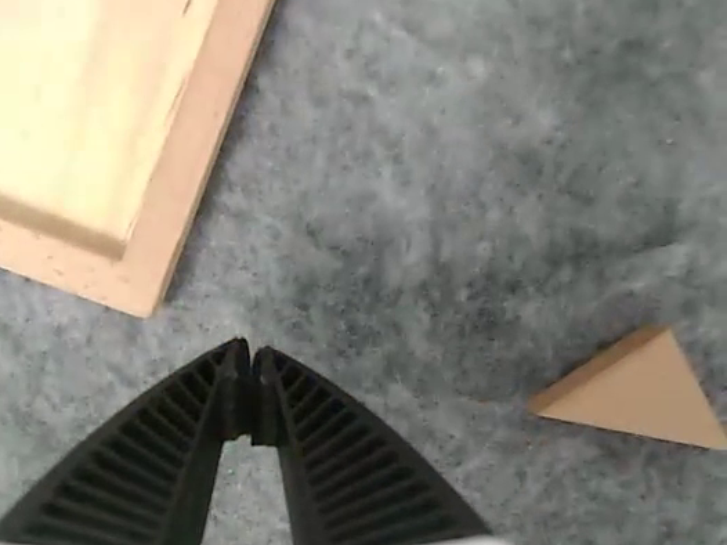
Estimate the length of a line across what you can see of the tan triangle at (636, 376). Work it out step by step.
Real size ~ 2.3 cm
Endpoints: (626, 432), (646, 327)
Size in pixels = sqrt((646 - 626)**2 + (432 - 327)**2) = 107 px
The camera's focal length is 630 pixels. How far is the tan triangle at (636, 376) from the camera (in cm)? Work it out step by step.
Depth = focal length * real size / size in pixels = 630 * 2.3 / 107 = 13.5 cm
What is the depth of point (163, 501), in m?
0.086
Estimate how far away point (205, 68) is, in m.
0.126
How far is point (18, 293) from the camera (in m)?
0.138
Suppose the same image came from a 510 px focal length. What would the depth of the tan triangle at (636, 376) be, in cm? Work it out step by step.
Depth = focal length * real size / size in pixels = 510 * 2.3 / 107 = 11.0 cm
